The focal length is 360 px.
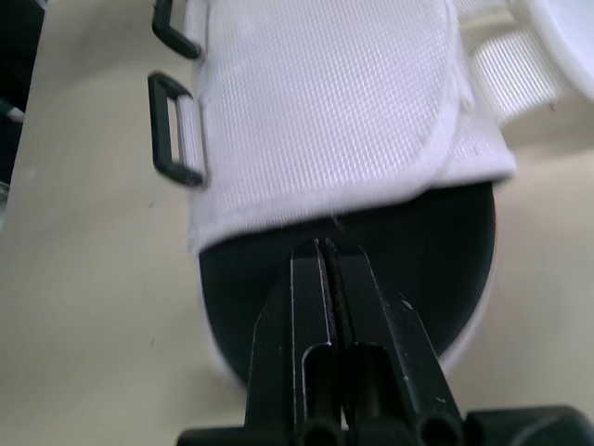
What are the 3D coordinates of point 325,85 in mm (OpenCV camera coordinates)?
(9, -45, 115)

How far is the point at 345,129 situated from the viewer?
0.354 ft

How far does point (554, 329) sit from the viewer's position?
0.373ft

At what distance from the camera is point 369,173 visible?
0.333ft

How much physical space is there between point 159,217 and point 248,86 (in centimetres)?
6.5

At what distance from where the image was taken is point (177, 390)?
115 millimetres

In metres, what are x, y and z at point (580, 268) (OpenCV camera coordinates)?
(0.097, 0.014, 0.123)

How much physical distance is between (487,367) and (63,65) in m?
0.264

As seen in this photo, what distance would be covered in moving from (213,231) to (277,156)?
0.030 metres

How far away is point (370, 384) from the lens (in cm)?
5.9

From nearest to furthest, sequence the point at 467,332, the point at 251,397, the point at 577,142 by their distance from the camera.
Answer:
the point at 251,397 < the point at 467,332 < the point at 577,142

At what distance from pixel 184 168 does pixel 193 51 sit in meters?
0.054

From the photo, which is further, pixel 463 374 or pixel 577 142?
pixel 577 142

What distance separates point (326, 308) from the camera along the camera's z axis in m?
0.067

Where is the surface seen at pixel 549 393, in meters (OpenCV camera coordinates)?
(0.074, 0.048, 0.105)

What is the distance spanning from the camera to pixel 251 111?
11.9 cm

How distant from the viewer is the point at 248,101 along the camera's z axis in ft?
0.398

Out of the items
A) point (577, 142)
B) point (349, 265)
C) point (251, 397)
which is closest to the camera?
point (251, 397)

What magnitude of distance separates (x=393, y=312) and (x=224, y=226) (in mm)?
59

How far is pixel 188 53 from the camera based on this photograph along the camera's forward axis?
0.138 metres

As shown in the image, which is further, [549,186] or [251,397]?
[549,186]

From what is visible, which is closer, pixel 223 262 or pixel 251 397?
pixel 251 397
